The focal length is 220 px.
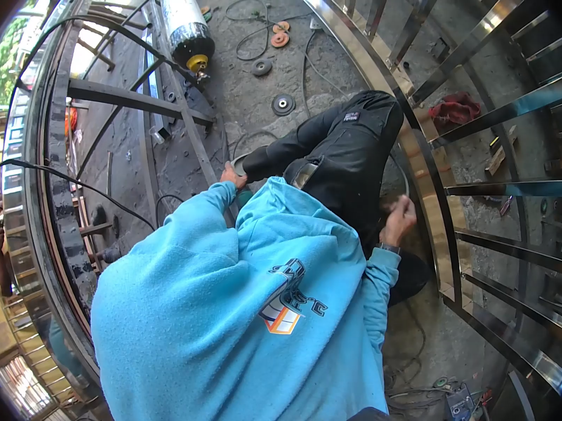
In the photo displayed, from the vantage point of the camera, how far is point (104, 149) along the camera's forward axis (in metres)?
1.22

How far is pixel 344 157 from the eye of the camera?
1.385 ft

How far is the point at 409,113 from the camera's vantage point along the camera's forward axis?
46.6cm

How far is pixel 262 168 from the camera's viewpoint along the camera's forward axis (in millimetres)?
628

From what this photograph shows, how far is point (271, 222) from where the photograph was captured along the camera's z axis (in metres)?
0.35

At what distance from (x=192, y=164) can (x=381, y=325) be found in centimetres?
98.0

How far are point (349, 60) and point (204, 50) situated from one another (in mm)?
642

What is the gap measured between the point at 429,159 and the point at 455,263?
30.9cm

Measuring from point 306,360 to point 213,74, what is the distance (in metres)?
1.15

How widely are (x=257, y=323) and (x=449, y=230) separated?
587 millimetres

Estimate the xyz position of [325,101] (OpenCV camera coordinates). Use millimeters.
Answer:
(169, -419, 748)

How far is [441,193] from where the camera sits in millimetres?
453

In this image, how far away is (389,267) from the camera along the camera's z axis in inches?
16.47

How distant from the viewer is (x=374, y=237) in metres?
0.48

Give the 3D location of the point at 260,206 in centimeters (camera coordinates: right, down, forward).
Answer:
(-4.0, -0.8, 41.7)

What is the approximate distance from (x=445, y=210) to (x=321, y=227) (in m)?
0.39

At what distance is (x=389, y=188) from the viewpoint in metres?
0.72

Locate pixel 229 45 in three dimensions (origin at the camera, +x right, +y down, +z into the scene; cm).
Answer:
(-25.8, -82.2, 82.6)
